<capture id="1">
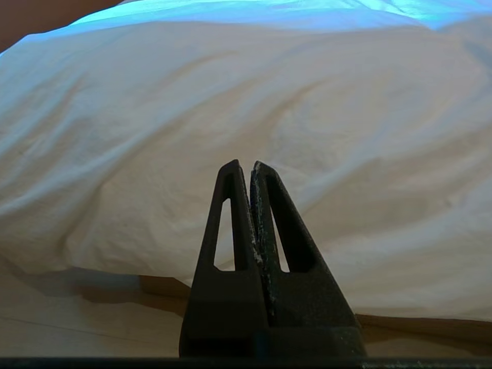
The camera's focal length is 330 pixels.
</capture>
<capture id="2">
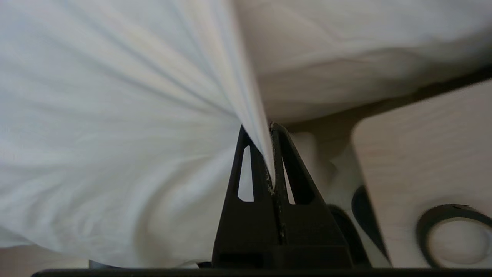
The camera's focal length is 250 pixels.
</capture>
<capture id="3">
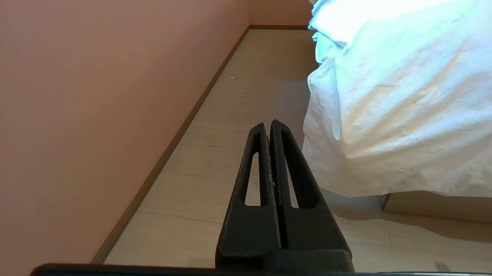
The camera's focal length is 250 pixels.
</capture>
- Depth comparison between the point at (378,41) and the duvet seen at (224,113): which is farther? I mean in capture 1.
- The point at (378,41) is the more distant one.
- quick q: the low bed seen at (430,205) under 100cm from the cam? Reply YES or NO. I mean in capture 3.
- YES
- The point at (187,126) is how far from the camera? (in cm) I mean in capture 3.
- The camera is 131cm from the point at (187,126).
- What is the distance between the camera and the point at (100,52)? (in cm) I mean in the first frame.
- Around 52cm.
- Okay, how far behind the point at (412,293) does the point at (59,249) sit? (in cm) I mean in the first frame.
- The point at (59,249) is 10cm farther back.
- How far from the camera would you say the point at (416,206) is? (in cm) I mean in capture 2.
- The depth is 23cm.
